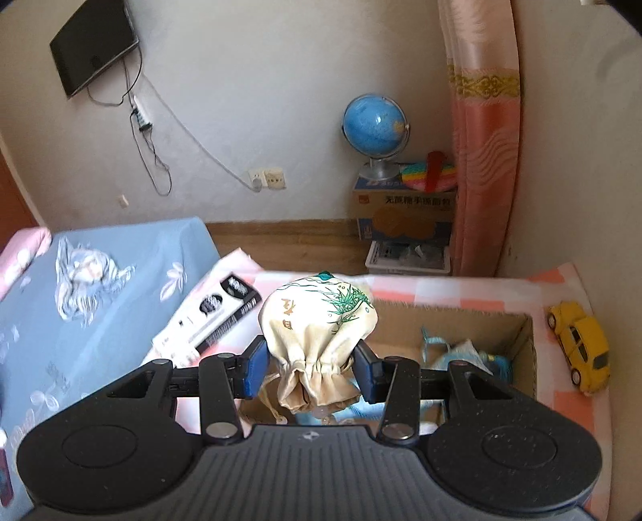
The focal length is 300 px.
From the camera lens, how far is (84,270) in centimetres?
67.0

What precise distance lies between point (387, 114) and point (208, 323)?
760mm

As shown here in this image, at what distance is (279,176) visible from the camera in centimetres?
124.9

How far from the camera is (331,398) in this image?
113 millimetres

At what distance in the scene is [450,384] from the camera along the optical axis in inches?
3.00

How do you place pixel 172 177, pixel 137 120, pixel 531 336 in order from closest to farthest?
pixel 531 336, pixel 137 120, pixel 172 177

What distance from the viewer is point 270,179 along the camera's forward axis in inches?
50.09

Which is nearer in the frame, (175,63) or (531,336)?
(531,336)

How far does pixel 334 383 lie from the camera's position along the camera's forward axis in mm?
115

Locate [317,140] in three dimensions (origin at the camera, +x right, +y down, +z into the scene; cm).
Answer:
(2.4, -52.1, 107.8)

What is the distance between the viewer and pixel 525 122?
0.455 metres

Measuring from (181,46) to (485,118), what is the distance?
116.1 cm

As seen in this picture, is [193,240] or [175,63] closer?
[193,240]

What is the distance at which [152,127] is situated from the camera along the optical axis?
1.202 m

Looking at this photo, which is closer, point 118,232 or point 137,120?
point 118,232

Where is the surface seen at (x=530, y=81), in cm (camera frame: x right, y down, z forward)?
(43.3, -38.2, 37.4)

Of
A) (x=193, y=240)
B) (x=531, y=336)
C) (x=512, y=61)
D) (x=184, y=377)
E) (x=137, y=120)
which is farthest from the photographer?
(x=137, y=120)

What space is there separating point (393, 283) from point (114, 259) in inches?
31.43

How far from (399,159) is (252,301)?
0.867m

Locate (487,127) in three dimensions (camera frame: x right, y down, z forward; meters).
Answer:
(0.374, -0.314, 0.497)

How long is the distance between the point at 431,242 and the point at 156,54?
138.7 centimetres

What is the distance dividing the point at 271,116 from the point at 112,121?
0.967 meters

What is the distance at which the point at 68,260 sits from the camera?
2.427 ft
